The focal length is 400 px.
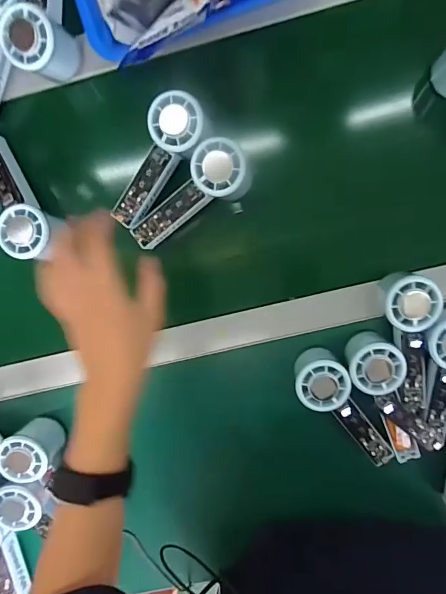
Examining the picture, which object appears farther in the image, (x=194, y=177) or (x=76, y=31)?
(x=76, y=31)

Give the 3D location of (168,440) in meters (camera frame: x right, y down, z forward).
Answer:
(-0.071, 0.193, 0.532)

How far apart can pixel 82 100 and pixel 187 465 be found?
19.66 inches

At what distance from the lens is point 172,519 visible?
19.54 inches

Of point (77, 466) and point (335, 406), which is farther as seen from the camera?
point (335, 406)

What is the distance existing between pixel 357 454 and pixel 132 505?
287 millimetres

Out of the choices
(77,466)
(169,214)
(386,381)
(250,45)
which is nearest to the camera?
(77,466)

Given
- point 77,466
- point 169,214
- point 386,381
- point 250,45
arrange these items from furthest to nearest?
point 250,45 > point 169,214 > point 386,381 > point 77,466

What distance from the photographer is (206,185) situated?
433 mm

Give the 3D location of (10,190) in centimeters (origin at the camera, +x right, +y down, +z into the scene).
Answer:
(-23.3, -11.6, 47.9)

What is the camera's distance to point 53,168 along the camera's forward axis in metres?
0.693

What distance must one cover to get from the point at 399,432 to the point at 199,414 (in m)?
0.260

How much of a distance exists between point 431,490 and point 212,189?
0.444 metres

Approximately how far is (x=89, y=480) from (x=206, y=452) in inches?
9.53

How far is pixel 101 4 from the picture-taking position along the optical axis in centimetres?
47.3

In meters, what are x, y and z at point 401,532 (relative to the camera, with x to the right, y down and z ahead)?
(0.212, 0.281, 0.444)

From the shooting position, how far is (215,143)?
0.427 m

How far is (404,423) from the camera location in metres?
0.420

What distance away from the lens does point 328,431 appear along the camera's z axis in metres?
0.510

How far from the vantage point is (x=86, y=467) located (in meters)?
0.316

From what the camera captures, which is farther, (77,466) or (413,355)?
(413,355)

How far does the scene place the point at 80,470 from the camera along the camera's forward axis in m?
0.316

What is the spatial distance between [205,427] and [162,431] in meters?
0.057
